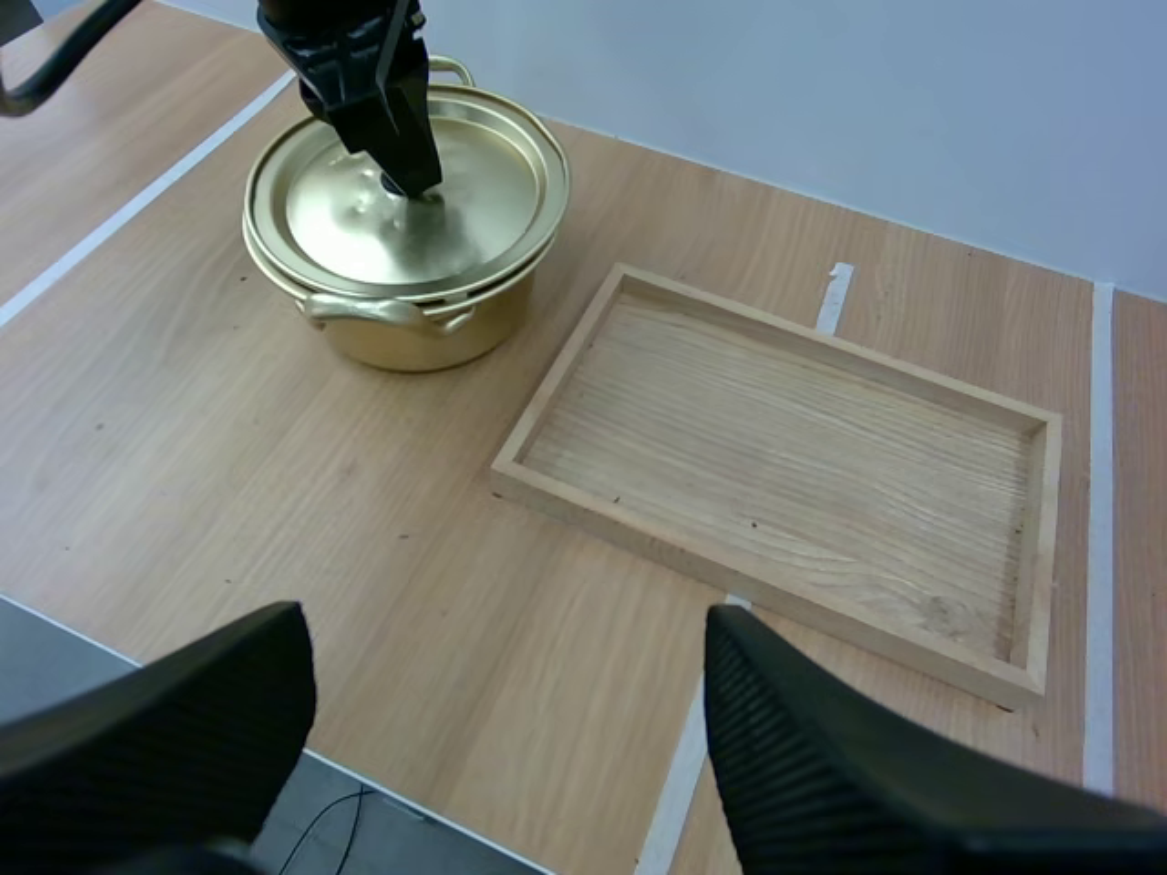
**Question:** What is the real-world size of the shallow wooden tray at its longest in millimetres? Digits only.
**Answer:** 259

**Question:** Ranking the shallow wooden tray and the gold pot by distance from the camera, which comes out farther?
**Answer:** shallow wooden tray

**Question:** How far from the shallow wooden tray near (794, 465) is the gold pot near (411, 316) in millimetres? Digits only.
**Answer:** 204

